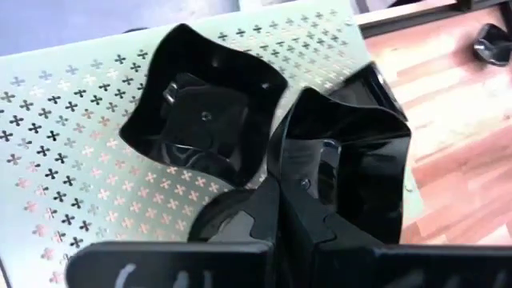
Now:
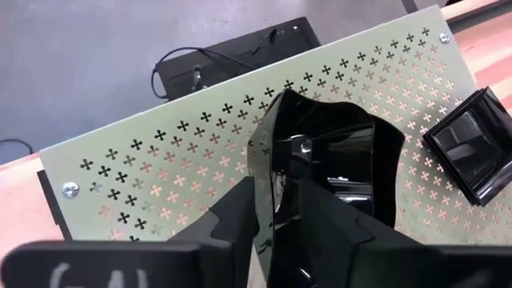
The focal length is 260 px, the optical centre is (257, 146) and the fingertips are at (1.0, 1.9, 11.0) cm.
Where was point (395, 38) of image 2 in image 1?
[305, 14]
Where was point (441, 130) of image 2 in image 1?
[333, 92]
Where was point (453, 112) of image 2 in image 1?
[345, 79]
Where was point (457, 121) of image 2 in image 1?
[349, 87]
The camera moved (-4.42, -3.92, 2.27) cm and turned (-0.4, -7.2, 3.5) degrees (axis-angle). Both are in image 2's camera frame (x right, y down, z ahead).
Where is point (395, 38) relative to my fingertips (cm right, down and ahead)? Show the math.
Same point in image 1: (305, 14)
Lens distortion: small
With the camera's turn undone = (305, 14) rotated by (0.4, 7.2, -3.5) degrees = (331, 4)
Parallax in x = 331 - 395 = -64 px
Pixels from centre = 331 - 257 = 74 px
Depth = (focal length * move right - pixels from centre * move ahead) / parallax = (260 * (-4.42) - 74 * 2.27) / (-64) = (-1149.2 - 167.98) / (-64) = -1317.18 / (-64) = 20.6 cm
Right of the camera: about 11.1 cm
Down from the camera: about -8.6 cm
Offset = (right, down, depth) - fingertips = (11.1, -8.6, 20.6) - (1.0, 1.9, 11.0) = (10.1, -10.5, 9.6) cm
Between the fingers? no
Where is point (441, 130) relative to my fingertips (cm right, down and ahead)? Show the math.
Same point in image 1: (333, 92)
Lens distortion: small
With the camera's turn undone = (333, 92) rotated by (0.4, 7.2, -3.5) degrees = (366, 82)
Parallax in x = 366 - 441 = -75 px
Pixels from centre = 366 - 257 = 109 px
Depth = (focal length * move right - pixels from centre * move ahead) / parallax = (260 * (-4.42) - 109 * 2.27) / (-75) = (-1149.2 - 247.43) / (-75) = -1396.63 / (-75) = 18.6 cm
Right of the camera: about 13.3 cm
Down from the camera: about -1.1 cm
Offset = (right, down, depth) - fingertips = (13.3, -1.1, 18.6) - (1.0, 1.9, 11.0) = (12.3, -3.0, 7.6) cm
Between the fingers? no
